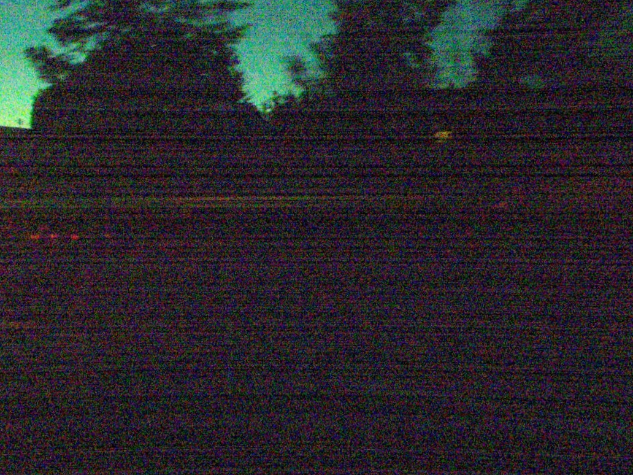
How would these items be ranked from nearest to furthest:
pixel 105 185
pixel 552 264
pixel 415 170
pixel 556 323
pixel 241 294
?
pixel 556 323 < pixel 241 294 < pixel 552 264 < pixel 415 170 < pixel 105 185

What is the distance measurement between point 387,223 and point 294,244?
2463 mm

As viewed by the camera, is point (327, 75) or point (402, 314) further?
point (327, 75)

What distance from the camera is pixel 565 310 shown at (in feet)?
30.9

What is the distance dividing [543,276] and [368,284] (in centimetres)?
333

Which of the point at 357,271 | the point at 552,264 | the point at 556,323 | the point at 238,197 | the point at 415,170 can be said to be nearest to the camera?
the point at 556,323

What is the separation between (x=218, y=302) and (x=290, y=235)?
20.9ft

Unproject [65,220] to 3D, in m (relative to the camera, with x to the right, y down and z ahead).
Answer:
(-9.00, -0.59, 20.94)

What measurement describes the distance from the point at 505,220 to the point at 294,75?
7884mm

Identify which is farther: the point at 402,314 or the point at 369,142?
the point at 369,142

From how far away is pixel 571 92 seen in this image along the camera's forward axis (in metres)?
17.9

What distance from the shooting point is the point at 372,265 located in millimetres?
13648

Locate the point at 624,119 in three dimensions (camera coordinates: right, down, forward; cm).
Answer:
(849, -316, 1723)

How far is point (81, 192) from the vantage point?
2503 centimetres

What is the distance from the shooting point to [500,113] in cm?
1686

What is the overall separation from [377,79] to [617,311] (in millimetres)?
11923

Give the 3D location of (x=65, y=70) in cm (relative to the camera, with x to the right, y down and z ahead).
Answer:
(-1017, -648, 2335)

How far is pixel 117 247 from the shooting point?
17.6 meters

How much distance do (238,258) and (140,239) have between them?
12.3 feet

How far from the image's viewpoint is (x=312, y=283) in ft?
40.2

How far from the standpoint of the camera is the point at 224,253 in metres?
15.9

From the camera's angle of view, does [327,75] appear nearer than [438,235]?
No

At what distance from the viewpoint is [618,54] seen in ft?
51.2
